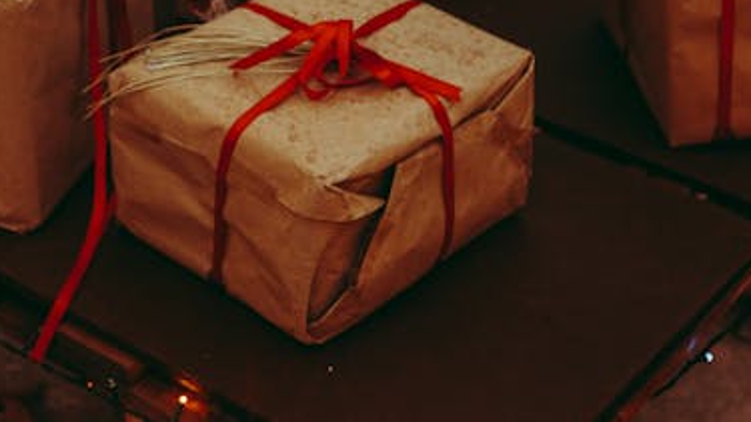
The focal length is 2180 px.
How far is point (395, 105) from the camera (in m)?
1.007
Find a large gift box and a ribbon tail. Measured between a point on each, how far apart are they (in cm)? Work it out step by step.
Large gift box: pixel (321, 145), depth ≈ 98.0 cm
Ribbon tail: pixel (99, 157), depth ≈ 108.6 cm
Offset in the image plane ≈ 11.2 cm
Depth offset = 108.6 - 98.0 = 10.6 cm
Distance = sqrt(offset in the image plane^2 + depth offset^2) = sqrt(11.2^2 + 10.6^2) = 15.4 cm
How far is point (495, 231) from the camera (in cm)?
109.1
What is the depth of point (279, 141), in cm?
98.0
